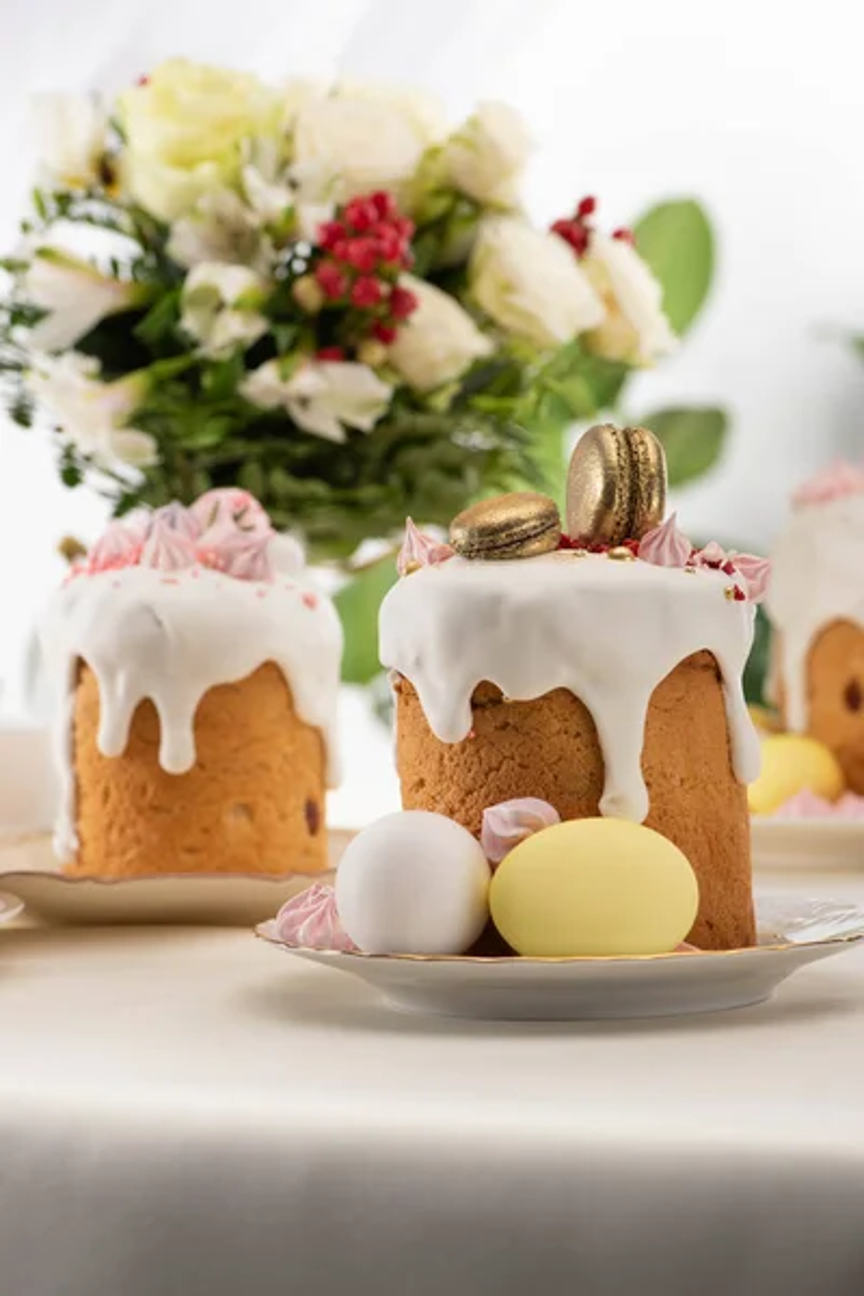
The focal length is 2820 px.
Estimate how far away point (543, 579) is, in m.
0.826
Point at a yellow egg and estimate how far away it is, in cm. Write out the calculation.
Pixel: (595, 891)
Edge pixels: (491, 895), (698, 888)
Apparent size = √((698 − 491)² + (895 − 888)²) = 207 px
Physical size ≈ 5.7 cm
Depth = focal length × physical size ÷ apparent size = 2820 × 5.7 ÷ 207 = 77.7 cm
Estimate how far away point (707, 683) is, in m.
0.858
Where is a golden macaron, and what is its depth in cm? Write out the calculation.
Pixel: (616, 484)
Edge pixels: (599, 543), (631, 428)
Apparent size = √((631 − 599)² + (543 − 428)²) = 119 px
Physical size ≈ 3.6 cm
Depth = focal length × physical size ÷ apparent size = 2820 × 3.6 ÷ 119 = 85.3 cm
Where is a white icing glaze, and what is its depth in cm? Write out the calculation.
Pixel: (567, 649)
Edge pixels: (381, 618), (739, 670)
Apparent size = √((739 − 381)² + (670 − 618)²) = 362 px
Physical size ≈ 10.7 cm
Depth = focal length × physical size ÷ apparent size = 2820 × 10.7 ÷ 362 = 83.4 cm
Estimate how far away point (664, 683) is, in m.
0.847
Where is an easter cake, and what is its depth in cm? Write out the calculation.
Pixel: (584, 668)
Edge pixels: (471, 508), (752, 940)
Apparent size = √((752 − 471)² + (940 − 508)²) = 515 px
Physical size ≈ 15.4 cm
Depth = focal length × physical size ÷ apparent size = 2820 × 15.4 ÷ 515 = 84.3 cm
